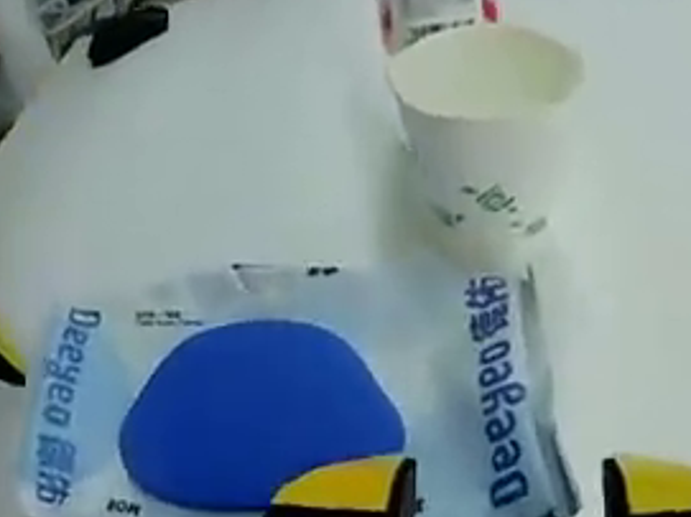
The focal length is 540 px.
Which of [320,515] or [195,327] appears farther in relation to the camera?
[195,327]

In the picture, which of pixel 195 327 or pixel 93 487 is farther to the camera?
pixel 195 327

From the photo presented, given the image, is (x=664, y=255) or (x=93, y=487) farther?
(x=664, y=255)

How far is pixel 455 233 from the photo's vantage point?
264 mm

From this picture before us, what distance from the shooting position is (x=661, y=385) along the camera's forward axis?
0.20 m

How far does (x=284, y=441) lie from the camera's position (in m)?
0.20

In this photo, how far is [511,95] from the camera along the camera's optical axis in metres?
0.24

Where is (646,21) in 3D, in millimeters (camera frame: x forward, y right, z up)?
(447, 293, 244)

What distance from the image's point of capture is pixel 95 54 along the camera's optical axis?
22.06 inches

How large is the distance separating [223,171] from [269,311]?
143mm

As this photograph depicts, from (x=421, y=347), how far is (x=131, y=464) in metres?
0.14

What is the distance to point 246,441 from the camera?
204 mm

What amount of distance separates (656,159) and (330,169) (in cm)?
21.1

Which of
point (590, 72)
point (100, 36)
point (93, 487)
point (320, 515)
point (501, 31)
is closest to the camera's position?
point (320, 515)

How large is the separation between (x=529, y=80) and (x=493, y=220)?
7.0 centimetres

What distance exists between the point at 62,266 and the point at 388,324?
0.752 feet

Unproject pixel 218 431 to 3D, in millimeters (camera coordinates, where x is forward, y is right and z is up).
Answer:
(210, -55, -69)

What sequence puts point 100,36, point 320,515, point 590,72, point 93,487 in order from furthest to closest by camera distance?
point 100,36 > point 590,72 > point 93,487 > point 320,515

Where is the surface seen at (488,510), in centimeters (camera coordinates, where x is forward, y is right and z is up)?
(17.1, 4.5, -9.0)

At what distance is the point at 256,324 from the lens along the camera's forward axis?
0.24 metres

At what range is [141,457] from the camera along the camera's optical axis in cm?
20.9

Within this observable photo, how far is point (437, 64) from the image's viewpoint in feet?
0.82

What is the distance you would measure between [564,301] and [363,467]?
0.17m
